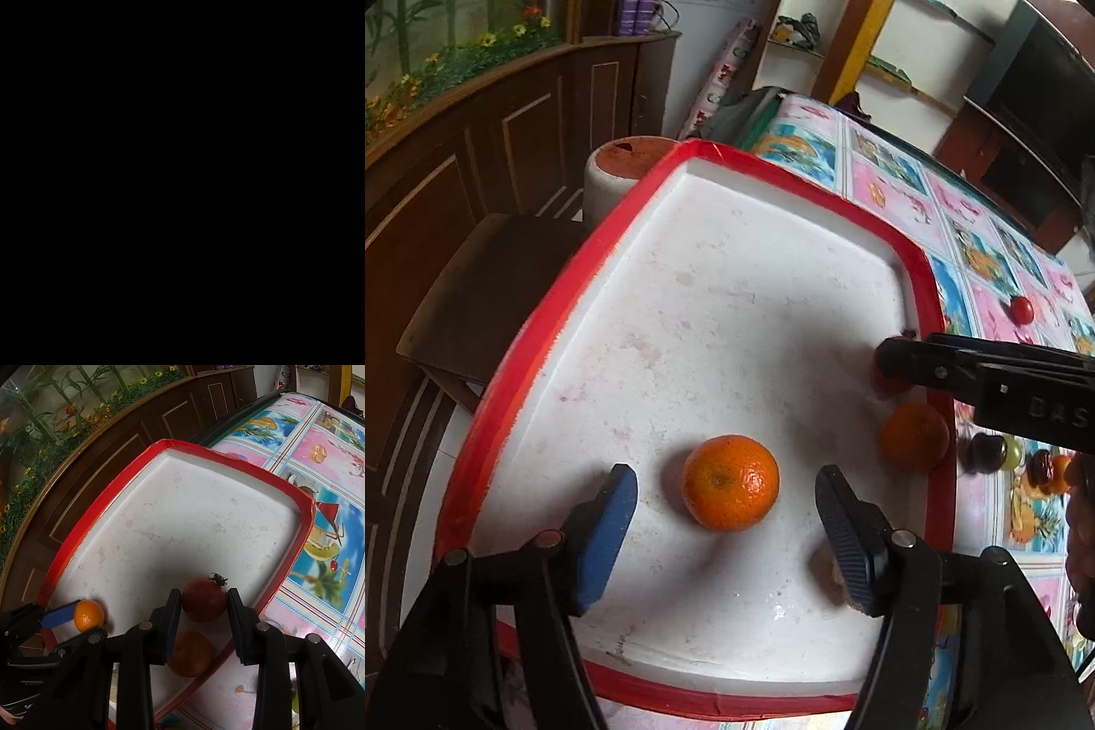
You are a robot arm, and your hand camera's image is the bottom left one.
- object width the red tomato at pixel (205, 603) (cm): 2.9
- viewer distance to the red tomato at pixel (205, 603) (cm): 10.4
